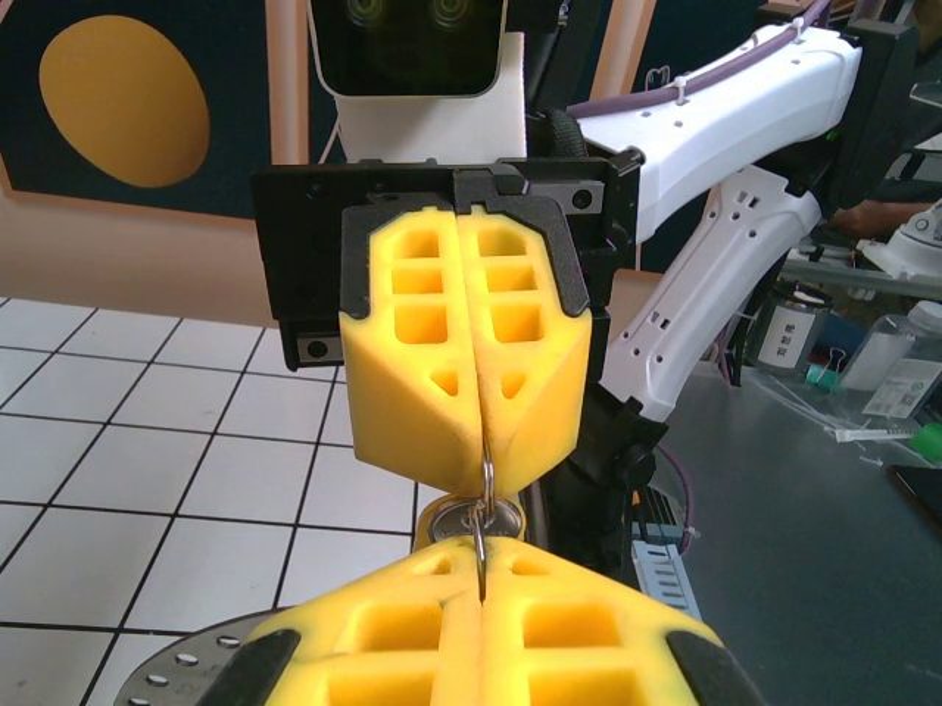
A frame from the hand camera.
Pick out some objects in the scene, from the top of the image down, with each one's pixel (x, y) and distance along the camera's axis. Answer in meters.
1. clear plastic bottle: [897, 366], 0.691 m
2. green plastic cap: [928, 441], 0.704 m
3. black phone: [923, 483], 0.648 m

